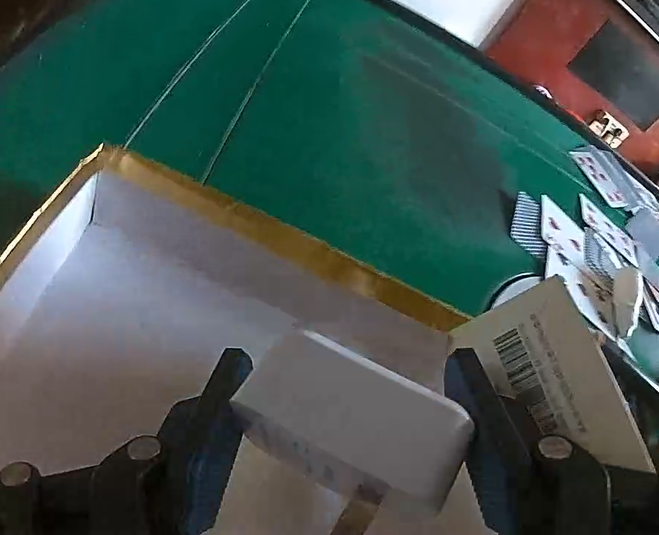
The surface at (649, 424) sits 10.5 inches from the camera.
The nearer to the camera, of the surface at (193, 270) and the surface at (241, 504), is the surface at (241, 504).
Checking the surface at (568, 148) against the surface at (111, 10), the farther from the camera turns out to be the surface at (568, 148).
